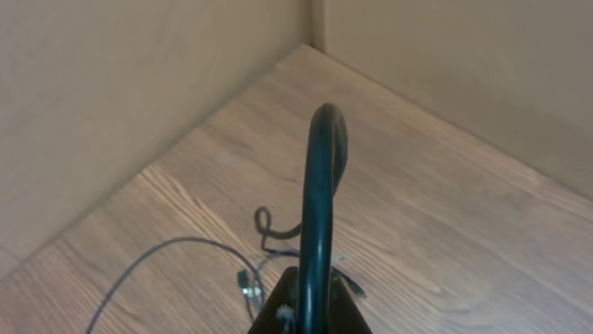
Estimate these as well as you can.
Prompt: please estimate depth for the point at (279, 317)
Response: 69 mm

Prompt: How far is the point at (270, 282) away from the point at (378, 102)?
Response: 367 mm

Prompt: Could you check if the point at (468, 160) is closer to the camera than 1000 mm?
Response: Yes

